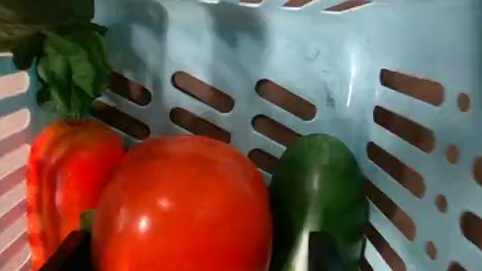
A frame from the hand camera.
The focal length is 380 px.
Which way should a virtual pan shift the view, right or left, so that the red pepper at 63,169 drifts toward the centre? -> left
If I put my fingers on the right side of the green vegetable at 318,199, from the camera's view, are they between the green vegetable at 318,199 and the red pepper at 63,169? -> no
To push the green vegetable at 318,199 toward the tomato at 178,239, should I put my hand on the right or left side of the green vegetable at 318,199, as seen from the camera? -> right
